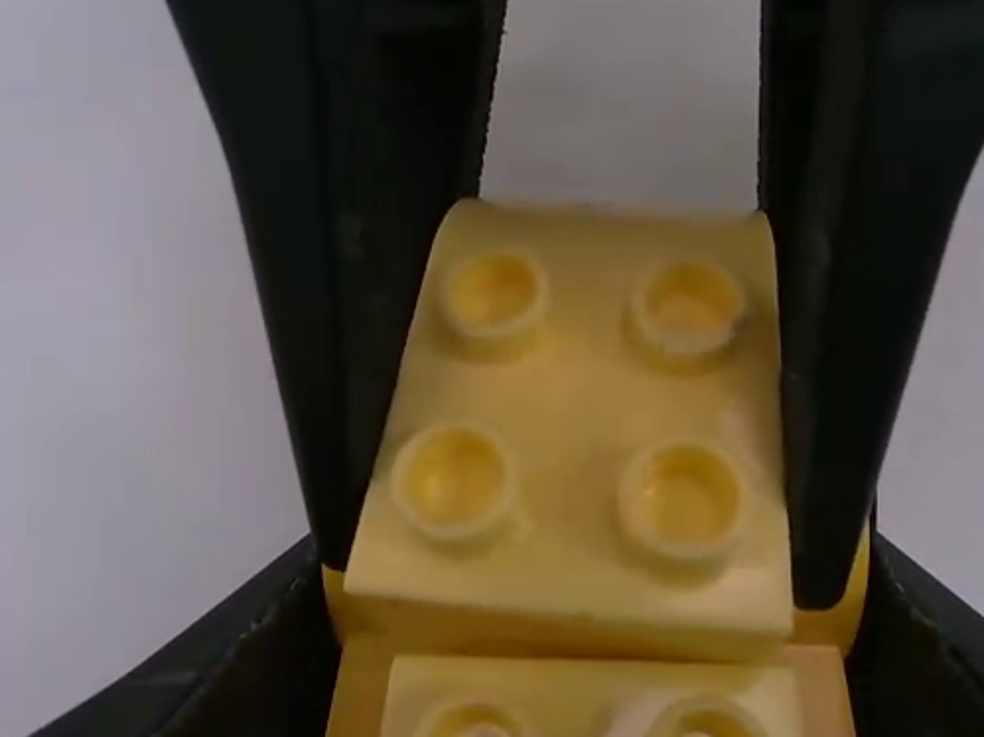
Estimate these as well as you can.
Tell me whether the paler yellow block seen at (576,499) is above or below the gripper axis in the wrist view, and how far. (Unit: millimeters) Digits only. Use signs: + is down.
-31

